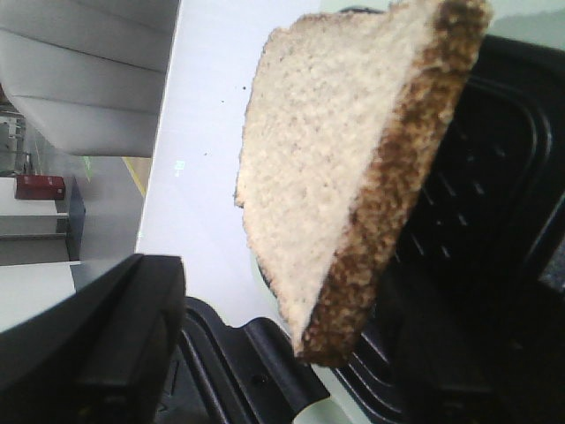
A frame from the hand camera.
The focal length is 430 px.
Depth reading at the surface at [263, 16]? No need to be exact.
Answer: About 0.35 meters.
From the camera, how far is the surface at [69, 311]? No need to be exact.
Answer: Close to 0.08 meters.
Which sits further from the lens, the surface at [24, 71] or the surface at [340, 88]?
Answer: The surface at [24, 71], by depth.
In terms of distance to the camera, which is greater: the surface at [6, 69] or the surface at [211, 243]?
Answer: The surface at [6, 69] is the farther one.
